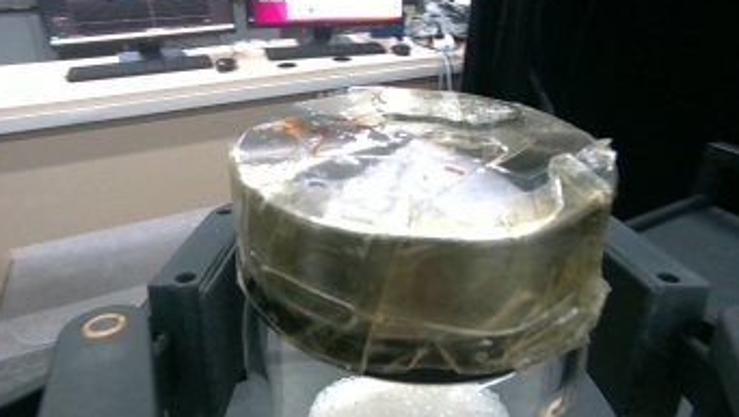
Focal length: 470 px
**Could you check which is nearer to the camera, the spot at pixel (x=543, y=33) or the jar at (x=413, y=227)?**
The jar at (x=413, y=227) is the nearer one.

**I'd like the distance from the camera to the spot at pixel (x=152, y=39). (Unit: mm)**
Looks like 1595 millimeters.

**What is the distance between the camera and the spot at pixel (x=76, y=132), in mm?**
1233 millimeters from the camera.

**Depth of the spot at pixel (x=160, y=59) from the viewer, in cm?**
Somewhere near 152.5 centimeters.

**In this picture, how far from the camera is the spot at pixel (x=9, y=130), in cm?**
Estimated at 113.9 centimeters.

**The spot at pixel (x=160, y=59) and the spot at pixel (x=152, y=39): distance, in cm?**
Around 13.1 centimeters.

